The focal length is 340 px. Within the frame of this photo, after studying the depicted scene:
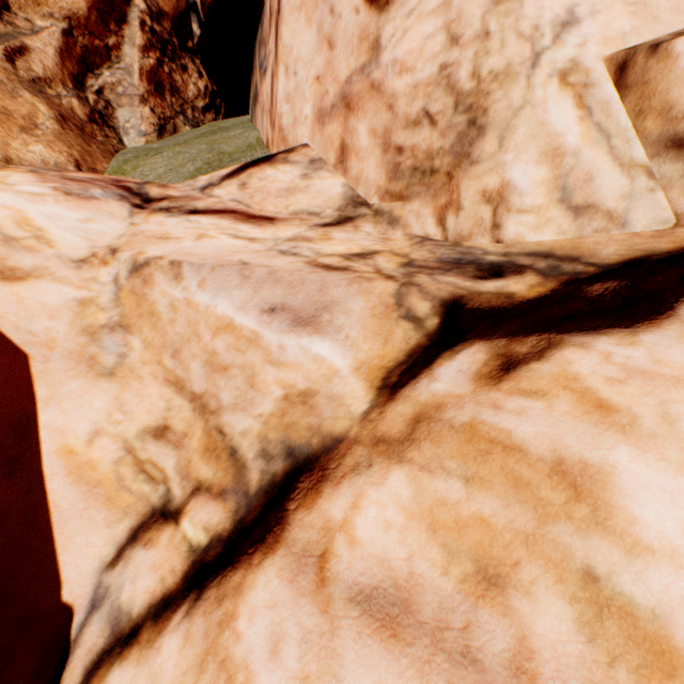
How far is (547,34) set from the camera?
3.67m

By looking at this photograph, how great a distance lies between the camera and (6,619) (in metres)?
2.66

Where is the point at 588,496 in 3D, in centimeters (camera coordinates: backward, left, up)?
(-177, -127, -80)

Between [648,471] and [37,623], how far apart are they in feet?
14.1

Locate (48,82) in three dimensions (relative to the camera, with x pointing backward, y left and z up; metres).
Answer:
(-9.34, 8.01, 7.07)

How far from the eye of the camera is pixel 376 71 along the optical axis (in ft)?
16.7

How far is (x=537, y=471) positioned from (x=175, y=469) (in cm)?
312

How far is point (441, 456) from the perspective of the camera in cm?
216

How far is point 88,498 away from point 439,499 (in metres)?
3.23

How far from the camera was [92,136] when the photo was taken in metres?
10.4

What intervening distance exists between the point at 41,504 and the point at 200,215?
4.53 m

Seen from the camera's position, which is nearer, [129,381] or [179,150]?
[129,381]

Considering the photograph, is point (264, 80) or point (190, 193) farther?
point (264, 80)

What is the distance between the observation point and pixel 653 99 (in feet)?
10.9

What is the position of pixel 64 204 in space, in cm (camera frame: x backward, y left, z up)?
(-538, 437, 216)

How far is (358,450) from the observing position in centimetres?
249

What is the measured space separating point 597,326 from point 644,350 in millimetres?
361

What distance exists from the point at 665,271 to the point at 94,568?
17.3 feet

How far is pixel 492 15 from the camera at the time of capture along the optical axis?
384 centimetres

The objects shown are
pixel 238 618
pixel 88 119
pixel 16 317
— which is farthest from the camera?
pixel 88 119

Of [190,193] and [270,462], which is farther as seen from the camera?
[190,193]

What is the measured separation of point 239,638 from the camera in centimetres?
201

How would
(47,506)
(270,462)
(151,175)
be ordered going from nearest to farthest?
(270,462) → (47,506) → (151,175)
